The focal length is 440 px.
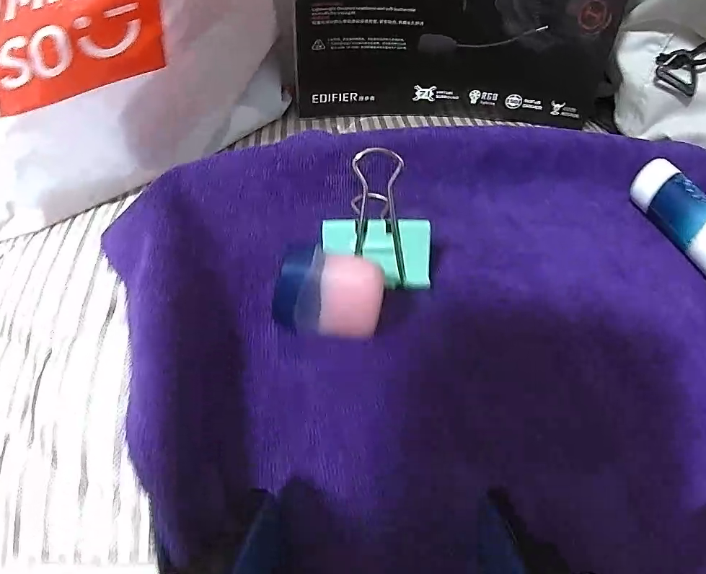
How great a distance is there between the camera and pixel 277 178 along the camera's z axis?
7.41 inches

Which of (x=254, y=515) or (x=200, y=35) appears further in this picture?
(x=200, y=35)

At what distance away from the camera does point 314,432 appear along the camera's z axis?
137 mm

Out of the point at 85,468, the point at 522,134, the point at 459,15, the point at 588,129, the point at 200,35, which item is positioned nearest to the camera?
the point at 85,468

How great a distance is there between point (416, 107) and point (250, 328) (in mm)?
198

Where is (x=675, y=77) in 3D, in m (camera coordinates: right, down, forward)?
(0.219, -0.167, 0.229)

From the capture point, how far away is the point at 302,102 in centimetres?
27.0

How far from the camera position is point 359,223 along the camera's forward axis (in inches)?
6.58

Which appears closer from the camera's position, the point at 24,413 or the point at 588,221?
the point at 24,413

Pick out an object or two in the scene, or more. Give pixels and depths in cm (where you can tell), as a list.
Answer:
- white Miniso bag (47, 31)
- green binder clip (385, 246): 17.0 cm
- purple towel (529, 355): 15.6 cm

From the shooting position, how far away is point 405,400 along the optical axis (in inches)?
5.68

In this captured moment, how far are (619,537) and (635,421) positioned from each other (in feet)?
0.15

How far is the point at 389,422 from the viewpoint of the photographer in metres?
0.14

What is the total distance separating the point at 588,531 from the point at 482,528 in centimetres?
4.5

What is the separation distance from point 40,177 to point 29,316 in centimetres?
7.3

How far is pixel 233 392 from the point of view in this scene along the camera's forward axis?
0.470 feet

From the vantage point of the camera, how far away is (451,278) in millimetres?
180

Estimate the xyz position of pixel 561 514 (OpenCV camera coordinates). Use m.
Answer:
(0.067, 0.070, 0.116)
